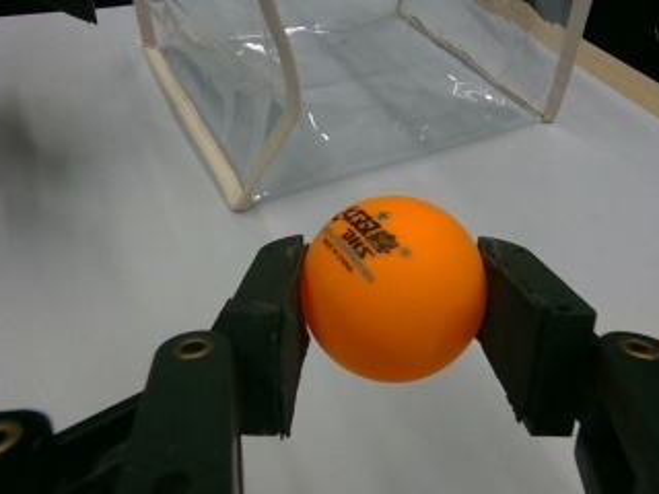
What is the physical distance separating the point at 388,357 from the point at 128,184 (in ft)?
0.77

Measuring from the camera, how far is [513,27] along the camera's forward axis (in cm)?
43.6

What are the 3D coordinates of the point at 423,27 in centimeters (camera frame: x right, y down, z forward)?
(9.1, -21.1, 42.4)

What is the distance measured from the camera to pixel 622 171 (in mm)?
292

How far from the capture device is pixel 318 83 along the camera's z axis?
0.35 metres

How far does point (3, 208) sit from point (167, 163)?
0.09 metres

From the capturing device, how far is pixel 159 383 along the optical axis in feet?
0.20

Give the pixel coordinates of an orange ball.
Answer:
[392, 287]

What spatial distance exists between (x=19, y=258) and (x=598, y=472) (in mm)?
257

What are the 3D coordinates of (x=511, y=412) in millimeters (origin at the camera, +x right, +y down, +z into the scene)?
(77, 70, 184)

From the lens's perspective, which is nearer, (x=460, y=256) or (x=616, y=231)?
(x=460, y=256)

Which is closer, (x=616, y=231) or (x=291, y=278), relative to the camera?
(x=291, y=278)

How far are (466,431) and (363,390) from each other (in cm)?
4.5

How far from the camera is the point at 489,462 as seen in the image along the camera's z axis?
0.17 metres

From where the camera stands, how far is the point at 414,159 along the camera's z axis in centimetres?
29.2

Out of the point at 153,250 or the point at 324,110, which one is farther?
the point at 324,110

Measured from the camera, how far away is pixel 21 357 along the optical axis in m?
0.20

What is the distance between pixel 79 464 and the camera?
0.06m
